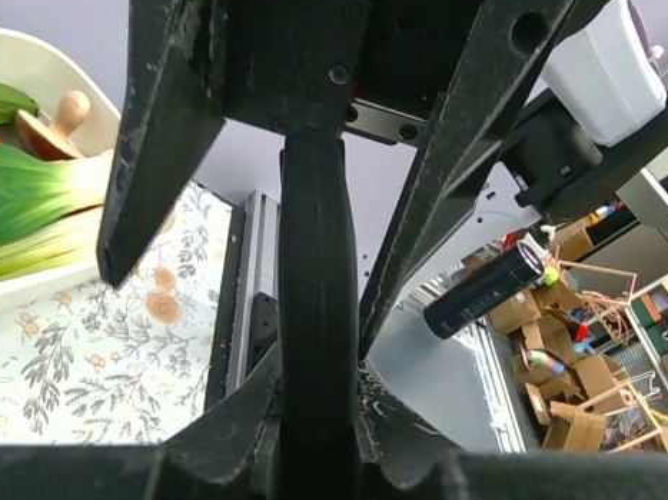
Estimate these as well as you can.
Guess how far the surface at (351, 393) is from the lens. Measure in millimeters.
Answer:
82 millimetres
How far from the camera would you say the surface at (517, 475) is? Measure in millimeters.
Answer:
33 millimetres
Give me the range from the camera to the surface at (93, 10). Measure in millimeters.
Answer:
680 millimetres
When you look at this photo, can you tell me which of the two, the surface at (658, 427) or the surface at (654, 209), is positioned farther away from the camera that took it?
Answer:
the surface at (658, 427)
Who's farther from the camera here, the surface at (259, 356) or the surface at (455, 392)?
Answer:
the surface at (455, 392)
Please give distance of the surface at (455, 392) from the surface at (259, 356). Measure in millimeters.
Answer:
418 millimetres
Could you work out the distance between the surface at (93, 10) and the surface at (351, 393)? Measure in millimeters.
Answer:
734 millimetres
